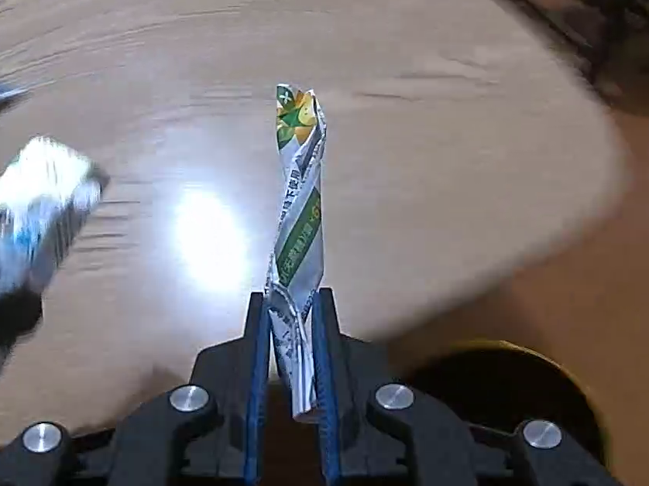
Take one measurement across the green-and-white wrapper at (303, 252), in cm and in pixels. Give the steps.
Real size: about 1.4 cm
Opposite edges: (273, 251), (323, 254)
Size in the image = sqrt((323 - 273)^2 + (254 - 251)^2) = 50 px
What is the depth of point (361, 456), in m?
0.07
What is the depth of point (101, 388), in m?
0.19
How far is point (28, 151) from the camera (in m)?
0.15
